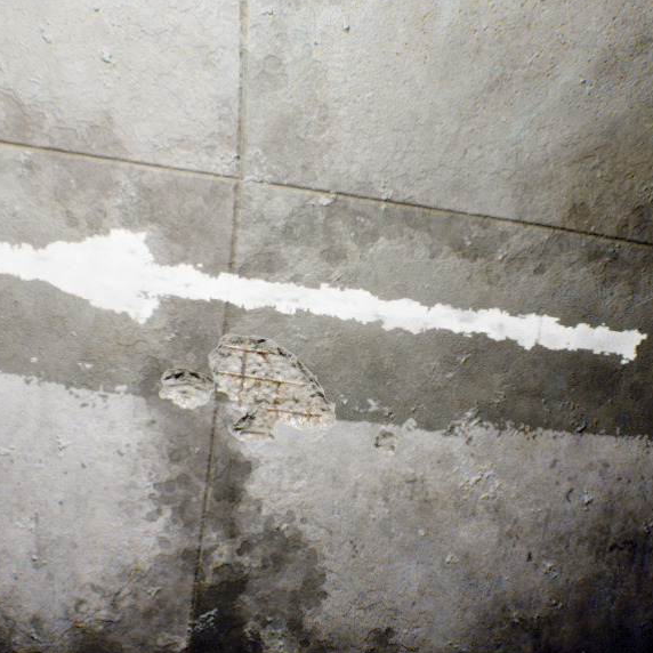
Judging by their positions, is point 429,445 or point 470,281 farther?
point 429,445

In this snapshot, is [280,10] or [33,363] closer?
[280,10]

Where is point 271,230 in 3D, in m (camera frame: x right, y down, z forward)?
(-0.23, -0.41, 1.54)

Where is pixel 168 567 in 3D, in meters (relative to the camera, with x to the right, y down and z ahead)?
(-0.73, 1.11, 1.75)

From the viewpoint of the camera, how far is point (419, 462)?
170cm

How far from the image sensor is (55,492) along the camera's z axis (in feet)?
5.62

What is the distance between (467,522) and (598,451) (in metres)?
0.73

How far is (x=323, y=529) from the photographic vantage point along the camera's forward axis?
5.70 ft

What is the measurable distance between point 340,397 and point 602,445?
1304 mm

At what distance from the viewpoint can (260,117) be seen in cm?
140

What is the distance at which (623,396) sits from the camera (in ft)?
5.60

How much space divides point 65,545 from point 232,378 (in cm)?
108

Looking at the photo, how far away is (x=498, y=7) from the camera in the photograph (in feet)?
3.87

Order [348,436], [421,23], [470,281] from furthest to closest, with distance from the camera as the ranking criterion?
[348,436]
[470,281]
[421,23]

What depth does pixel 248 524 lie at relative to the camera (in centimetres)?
173

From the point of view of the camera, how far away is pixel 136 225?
1546mm

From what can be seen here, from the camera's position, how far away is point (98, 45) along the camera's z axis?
52.0 inches

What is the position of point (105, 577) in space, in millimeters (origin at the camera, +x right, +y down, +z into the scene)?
(-1008, 1146, 1753)

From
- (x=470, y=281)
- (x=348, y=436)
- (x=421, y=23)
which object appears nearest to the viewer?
(x=421, y=23)

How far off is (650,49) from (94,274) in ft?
7.51

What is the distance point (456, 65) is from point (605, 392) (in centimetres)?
158

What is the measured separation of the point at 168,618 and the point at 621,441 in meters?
2.32

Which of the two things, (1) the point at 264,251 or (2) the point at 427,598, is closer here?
(1) the point at 264,251
